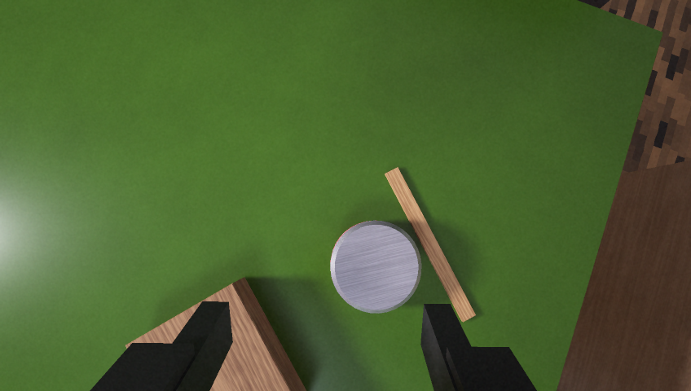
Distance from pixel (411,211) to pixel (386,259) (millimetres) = 63
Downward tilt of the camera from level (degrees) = 84
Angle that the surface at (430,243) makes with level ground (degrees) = 0
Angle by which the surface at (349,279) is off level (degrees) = 0
